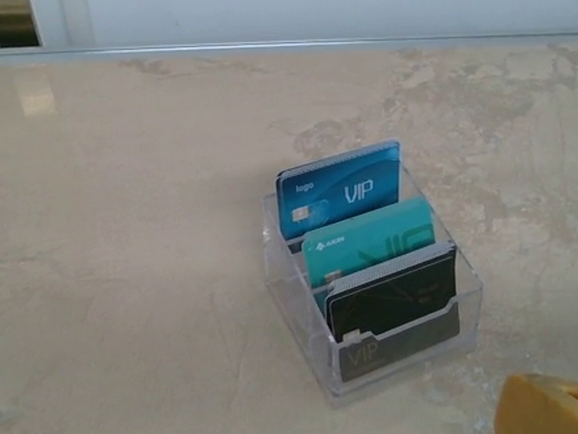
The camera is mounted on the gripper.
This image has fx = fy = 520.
Query: Which is farther from the spot the photo was taken from, point x=482, y=430 or point x=248, y=249?
Result: Point x=248, y=249.
Query: Find the distance between point x=4, y=361 and point x=30, y=278. Measure in centimetres.
Result: 6.1 centimetres.
Query: I need to know which is nearer the camera, point x=30, y=278 or point x=100, y=65.
Result: Point x=30, y=278.
Query: Estimate how far from the lens point x=508, y=338 is. Measure in centimetres.
Result: 34.8 centimetres.
Query: How far apart, point to point, are point x=508, y=338 and point x=248, y=249? Measure in centimetres.
Result: 18.2 centimetres.
